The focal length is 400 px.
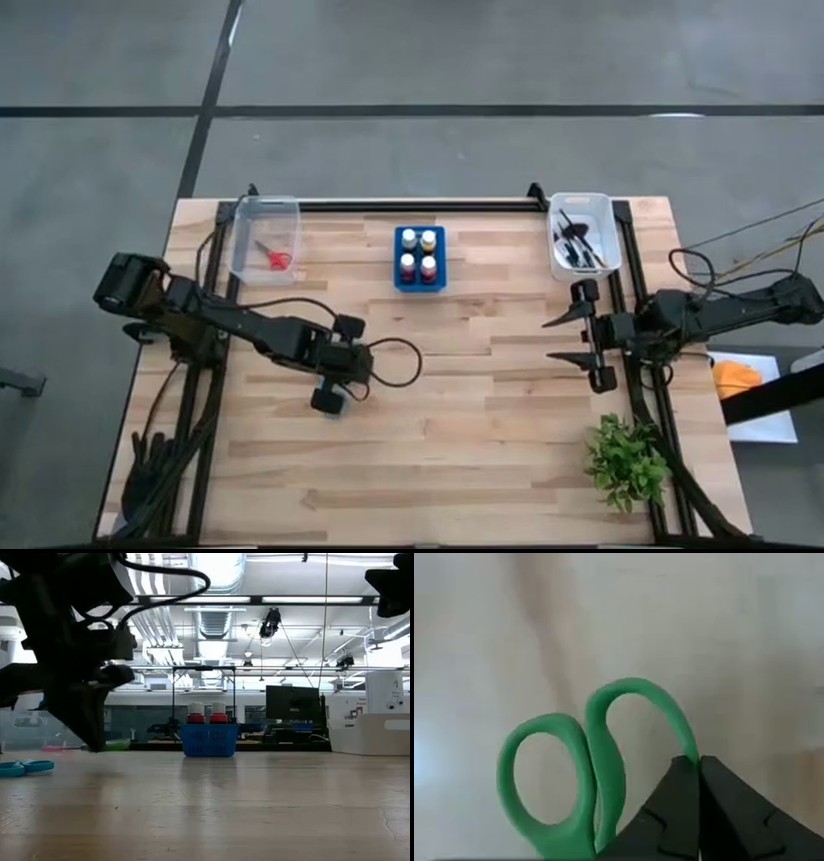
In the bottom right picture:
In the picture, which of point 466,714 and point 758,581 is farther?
point 466,714

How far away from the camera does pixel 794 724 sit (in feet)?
0.39

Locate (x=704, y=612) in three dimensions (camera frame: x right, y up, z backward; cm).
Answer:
(2.7, 3.0, -12.5)

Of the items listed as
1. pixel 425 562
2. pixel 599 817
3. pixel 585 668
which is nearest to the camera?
pixel 599 817

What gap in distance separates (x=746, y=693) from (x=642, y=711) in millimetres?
34

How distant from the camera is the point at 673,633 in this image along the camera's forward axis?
0.13 meters

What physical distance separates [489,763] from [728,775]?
9.7 centimetres

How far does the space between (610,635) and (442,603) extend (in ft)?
0.23

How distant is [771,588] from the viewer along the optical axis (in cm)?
11.8

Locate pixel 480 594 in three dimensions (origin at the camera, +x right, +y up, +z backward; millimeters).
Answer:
(-50, 41, -153)

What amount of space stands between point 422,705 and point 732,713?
0.387 feet

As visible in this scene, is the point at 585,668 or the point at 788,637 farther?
the point at 585,668

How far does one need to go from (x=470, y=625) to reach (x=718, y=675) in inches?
3.67

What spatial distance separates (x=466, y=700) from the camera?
156 millimetres

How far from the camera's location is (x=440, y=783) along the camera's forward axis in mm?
161

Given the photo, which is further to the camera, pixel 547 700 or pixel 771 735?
pixel 547 700

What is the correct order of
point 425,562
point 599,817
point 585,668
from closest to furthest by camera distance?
point 599,817 → point 585,668 → point 425,562

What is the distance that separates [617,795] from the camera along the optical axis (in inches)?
4.43

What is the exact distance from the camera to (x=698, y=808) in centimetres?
7.6

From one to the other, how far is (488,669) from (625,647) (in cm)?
5.3

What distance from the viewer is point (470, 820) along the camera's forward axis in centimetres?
15.8

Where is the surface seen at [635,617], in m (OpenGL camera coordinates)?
(0.006, 0.030, -0.133)

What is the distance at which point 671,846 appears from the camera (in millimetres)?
61
